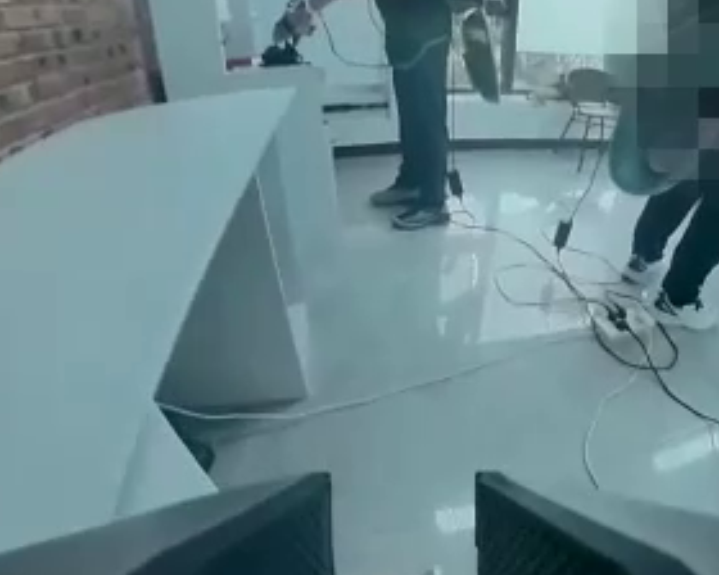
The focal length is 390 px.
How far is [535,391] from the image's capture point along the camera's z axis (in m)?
0.96

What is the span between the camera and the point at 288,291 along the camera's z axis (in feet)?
3.93

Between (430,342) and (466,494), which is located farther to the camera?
(430,342)

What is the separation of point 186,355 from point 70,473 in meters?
0.84

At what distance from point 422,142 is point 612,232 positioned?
996 mm

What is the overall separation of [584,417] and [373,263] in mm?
942

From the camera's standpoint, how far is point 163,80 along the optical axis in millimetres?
1238

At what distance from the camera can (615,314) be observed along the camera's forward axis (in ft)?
3.58

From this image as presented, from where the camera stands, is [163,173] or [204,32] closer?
[163,173]

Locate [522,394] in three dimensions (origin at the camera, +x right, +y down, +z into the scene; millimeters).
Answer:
(430, 287, 953)

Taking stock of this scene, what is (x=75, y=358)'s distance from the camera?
0.17 meters

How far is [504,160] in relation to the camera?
8.007ft

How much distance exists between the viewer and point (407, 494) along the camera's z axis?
0.78 metres

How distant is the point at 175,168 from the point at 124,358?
32.0 cm

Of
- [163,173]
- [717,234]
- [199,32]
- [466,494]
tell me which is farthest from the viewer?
[199,32]

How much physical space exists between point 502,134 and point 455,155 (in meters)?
0.43

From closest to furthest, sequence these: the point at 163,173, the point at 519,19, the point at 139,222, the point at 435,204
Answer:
the point at 139,222
the point at 163,173
the point at 435,204
the point at 519,19

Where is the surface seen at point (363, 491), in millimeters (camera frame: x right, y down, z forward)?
(3, 451, 797)

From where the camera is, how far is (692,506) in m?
0.62

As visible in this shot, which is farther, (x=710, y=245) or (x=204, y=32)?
(x=204, y=32)

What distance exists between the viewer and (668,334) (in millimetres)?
1037

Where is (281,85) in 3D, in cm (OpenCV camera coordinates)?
(-28.9, -72.0, 128.9)

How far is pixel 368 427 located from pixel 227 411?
39.0 cm
